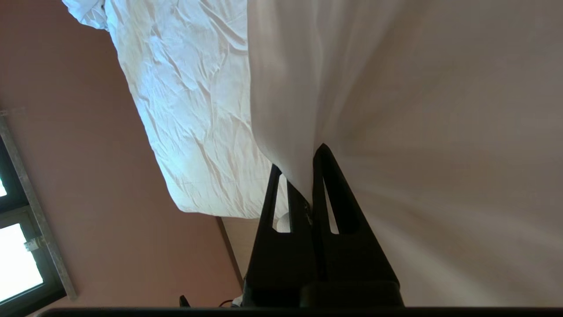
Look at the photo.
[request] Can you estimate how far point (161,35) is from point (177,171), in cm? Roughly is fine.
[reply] Best guess: 51 cm.
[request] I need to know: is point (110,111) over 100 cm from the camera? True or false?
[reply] True.
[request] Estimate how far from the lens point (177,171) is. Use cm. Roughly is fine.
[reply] The camera is 117 cm from point (177,171).
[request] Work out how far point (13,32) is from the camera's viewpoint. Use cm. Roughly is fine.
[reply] It's about 172 cm away.
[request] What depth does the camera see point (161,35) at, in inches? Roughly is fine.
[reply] Somewhere near 38 in.
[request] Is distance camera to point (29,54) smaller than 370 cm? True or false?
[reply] True.
